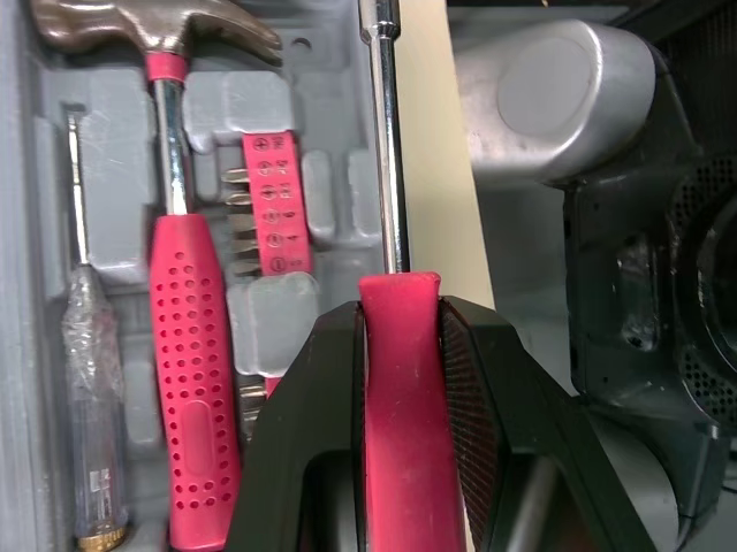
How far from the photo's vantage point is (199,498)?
0.438 ft

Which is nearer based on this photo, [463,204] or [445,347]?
[445,347]

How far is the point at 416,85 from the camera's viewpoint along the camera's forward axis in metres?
0.175

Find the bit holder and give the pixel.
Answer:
(268, 208)

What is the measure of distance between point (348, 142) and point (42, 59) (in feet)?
0.323

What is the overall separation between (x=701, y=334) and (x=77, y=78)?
0.263 metres

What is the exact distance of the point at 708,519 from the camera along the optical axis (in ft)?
0.808

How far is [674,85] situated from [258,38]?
0.229m

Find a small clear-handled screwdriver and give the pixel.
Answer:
(89, 403)

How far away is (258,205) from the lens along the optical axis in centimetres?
14.5

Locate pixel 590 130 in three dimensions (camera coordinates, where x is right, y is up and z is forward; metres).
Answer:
(0.124, 0.083, 0.252)

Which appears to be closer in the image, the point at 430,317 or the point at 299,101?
the point at 430,317

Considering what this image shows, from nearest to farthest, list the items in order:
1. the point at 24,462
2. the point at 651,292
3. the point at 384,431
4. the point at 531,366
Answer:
1. the point at 531,366
2. the point at 384,431
3. the point at 24,462
4. the point at 651,292

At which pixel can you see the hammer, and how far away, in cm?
(184,380), 13.7 cm

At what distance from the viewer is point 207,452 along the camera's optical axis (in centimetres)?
13.5

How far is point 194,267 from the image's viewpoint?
0.139m

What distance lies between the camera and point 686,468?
0.237m

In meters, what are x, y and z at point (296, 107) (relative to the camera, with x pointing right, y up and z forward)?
(-0.025, 0.059, 0.155)

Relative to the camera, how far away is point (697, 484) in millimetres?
234

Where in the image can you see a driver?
(387, 139)

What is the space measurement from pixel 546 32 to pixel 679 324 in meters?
0.178
